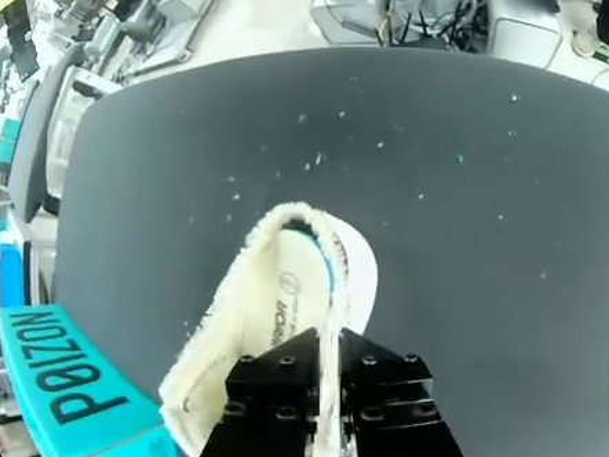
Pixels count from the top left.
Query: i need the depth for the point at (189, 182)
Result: Its depth is about 0.254 metres.
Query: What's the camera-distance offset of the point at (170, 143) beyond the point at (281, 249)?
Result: by 0.127 metres
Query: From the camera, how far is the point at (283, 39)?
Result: Roughly 1.134 metres.
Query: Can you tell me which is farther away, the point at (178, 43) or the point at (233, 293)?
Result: Probably the point at (178, 43).
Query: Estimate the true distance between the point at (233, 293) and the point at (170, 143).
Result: Somewhere around 0.206 metres.
